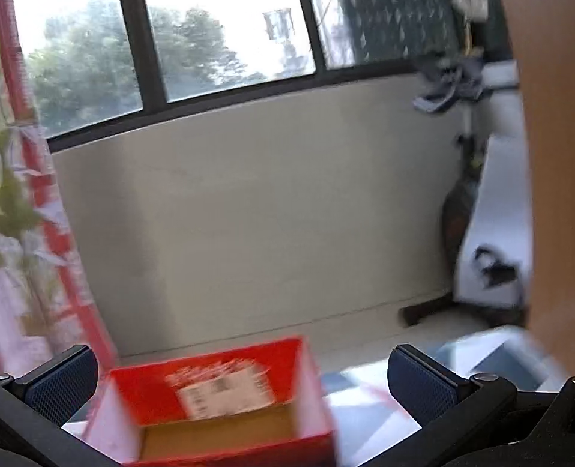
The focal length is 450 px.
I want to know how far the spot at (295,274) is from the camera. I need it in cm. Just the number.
196.1

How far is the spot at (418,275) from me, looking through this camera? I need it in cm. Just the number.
201.6

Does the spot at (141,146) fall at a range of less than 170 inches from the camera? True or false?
True.

